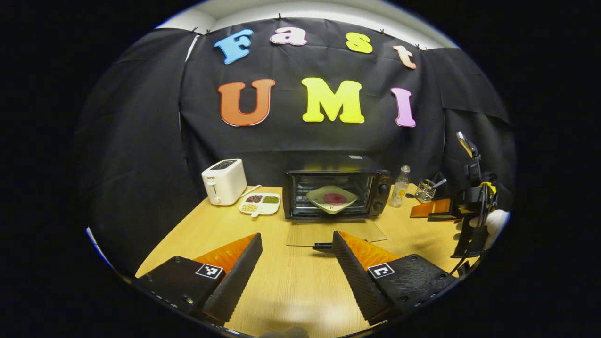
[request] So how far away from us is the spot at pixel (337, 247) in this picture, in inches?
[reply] 4.8 inches.
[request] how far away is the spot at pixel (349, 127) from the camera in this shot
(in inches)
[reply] 27.9 inches.
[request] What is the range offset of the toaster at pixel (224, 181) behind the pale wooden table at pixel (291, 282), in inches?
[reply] 10.1 inches.
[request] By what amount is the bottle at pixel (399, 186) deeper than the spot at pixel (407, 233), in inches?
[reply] 4.8 inches.
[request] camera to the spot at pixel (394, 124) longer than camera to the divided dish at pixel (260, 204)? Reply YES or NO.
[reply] YES.
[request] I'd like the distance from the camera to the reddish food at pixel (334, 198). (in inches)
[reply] 18.1 inches.
